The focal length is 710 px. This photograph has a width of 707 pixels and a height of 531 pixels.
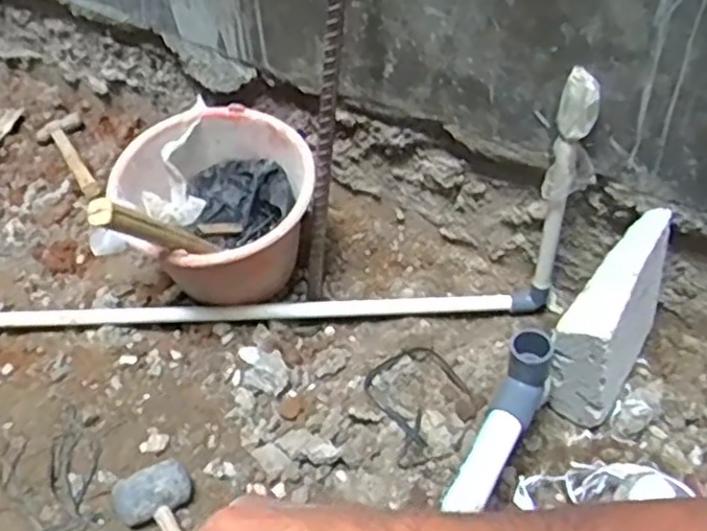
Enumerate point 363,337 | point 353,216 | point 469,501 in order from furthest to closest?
point 353,216
point 363,337
point 469,501

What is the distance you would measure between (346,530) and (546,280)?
755 mm

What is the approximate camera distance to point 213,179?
1117 mm

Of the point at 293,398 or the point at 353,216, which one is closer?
the point at 293,398

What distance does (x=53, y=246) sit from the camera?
124.6 cm

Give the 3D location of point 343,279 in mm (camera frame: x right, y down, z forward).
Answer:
(-17, 23, 1156)

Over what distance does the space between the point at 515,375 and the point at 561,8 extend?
429 millimetres

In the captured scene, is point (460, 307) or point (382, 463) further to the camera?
point (460, 307)

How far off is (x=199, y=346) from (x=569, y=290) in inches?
22.55

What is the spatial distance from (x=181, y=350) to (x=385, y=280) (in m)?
0.34

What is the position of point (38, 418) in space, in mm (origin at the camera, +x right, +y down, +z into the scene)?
(-442, 214, 1009)

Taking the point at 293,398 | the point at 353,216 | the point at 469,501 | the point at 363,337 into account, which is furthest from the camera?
the point at 353,216

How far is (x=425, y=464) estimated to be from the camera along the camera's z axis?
0.94 meters

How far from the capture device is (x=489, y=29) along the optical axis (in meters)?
0.86

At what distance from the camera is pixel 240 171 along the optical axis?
1.10 metres

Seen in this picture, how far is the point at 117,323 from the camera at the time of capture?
3.620ft

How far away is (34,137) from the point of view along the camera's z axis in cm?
143.1

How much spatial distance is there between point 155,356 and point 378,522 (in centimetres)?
77.6

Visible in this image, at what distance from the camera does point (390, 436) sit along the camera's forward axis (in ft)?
3.14

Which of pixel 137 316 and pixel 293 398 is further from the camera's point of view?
pixel 137 316

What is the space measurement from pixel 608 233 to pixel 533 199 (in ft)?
0.37

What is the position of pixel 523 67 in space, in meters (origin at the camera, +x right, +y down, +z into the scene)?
(0.208, -0.242, 0.865)

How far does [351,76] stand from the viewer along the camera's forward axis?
1015 millimetres
